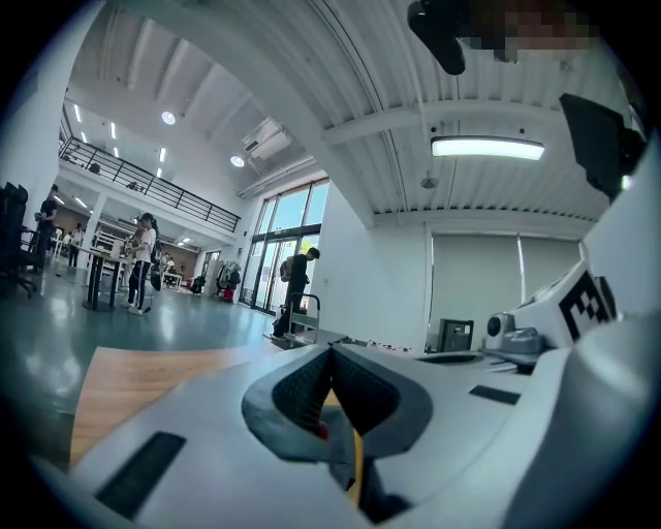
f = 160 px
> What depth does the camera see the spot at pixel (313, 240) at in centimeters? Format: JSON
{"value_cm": 423}
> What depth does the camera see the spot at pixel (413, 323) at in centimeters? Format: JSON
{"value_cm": 234}
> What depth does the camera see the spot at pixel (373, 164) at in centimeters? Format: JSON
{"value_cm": 182}
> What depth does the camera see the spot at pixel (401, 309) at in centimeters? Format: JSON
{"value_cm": 250}
